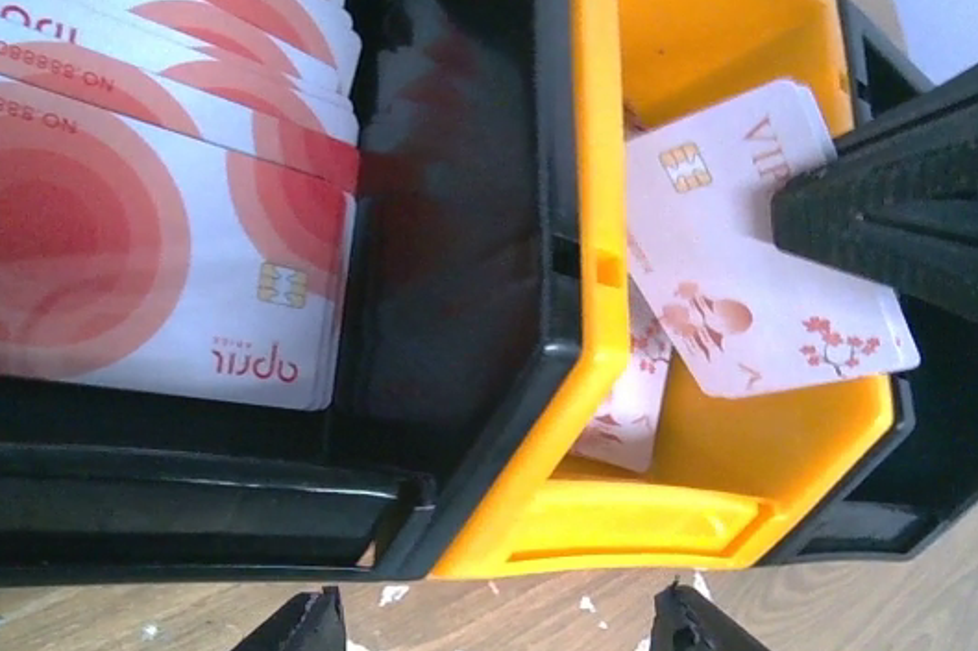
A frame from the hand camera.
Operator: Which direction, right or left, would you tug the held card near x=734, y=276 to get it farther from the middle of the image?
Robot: Right.
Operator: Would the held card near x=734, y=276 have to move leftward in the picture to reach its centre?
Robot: Yes.
